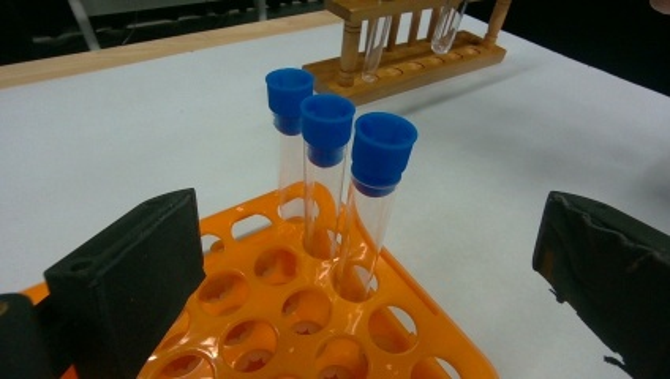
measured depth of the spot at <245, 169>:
248 millimetres.
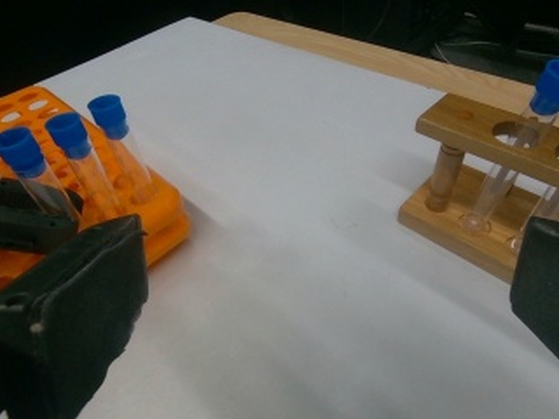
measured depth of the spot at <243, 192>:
302 millimetres.
